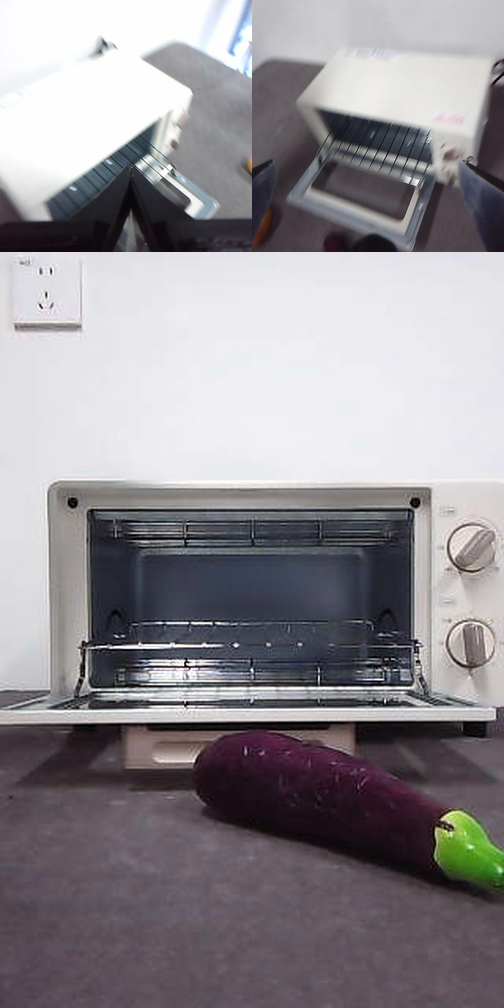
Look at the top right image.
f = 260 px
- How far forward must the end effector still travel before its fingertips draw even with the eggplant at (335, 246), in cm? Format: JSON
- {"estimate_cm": 27.3}
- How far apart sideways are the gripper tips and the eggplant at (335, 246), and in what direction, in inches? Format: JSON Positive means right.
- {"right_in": -2.6}
